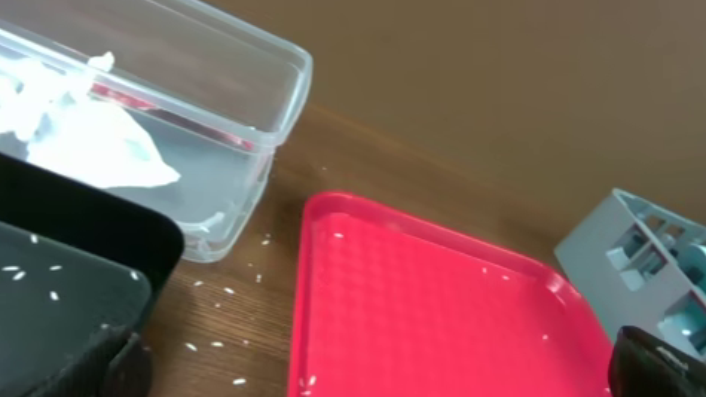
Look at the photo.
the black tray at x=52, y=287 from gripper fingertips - 9.4 in
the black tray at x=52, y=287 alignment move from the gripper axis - left: 6.9 in / down: 3.6 in
